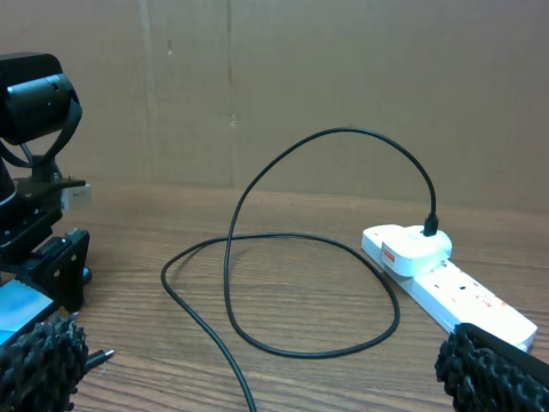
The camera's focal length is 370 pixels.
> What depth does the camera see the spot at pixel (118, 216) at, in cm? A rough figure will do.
approximately 55 centimeters
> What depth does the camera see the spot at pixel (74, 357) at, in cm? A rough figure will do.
approximately 9 centimeters
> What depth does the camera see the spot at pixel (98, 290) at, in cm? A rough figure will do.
approximately 40 centimeters
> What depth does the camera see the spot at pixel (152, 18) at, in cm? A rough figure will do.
approximately 56 centimeters
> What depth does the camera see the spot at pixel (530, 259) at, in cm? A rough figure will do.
approximately 46 centimeters
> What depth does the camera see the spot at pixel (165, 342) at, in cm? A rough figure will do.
approximately 33 centimeters
